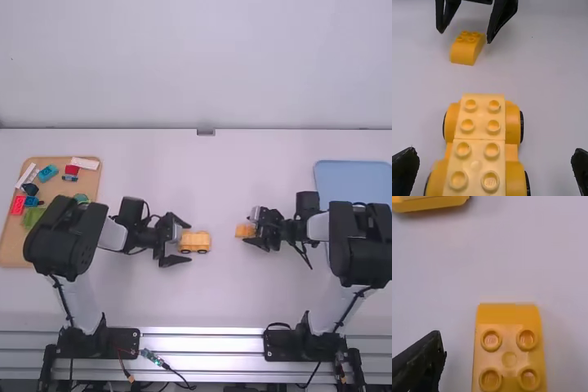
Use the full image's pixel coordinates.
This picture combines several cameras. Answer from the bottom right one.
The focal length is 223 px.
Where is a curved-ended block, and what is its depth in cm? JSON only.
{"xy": [508, 350], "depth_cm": 9.6}
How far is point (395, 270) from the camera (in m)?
0.139
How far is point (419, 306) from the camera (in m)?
0.128
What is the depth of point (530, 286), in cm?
13.9
